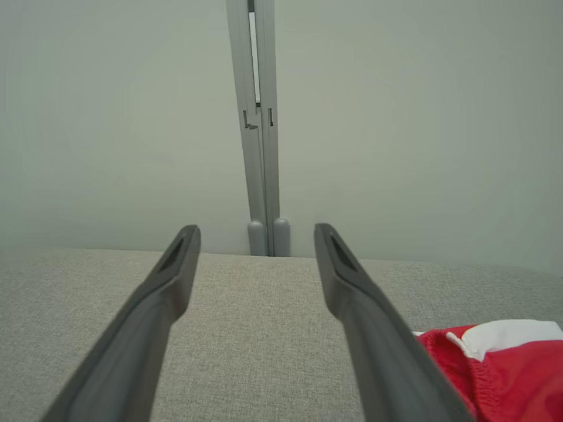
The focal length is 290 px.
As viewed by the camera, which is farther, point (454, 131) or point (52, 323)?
point (454, 131)

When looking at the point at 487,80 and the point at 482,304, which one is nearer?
the point at 482,304

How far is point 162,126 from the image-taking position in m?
0.534

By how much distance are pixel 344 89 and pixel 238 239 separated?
38.5 centimetres

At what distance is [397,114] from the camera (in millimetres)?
527

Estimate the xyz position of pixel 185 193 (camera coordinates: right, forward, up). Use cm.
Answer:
(-20.9, 61.1, 3.8)

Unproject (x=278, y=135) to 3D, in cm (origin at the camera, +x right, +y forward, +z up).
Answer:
(-0.5, 55.1, 14.3)

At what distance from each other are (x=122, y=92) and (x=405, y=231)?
63.9cm

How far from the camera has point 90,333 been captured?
26.9cm

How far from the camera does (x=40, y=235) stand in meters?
0.673

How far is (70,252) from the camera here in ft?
1.273

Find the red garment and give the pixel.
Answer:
(528, 375)

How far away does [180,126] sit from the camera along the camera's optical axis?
534 millimetres

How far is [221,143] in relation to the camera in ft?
1.819

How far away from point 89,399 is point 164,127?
55.8 cm

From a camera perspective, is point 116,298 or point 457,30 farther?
point 457,30

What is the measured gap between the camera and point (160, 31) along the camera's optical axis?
1.479ft

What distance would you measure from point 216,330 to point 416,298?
0.215m
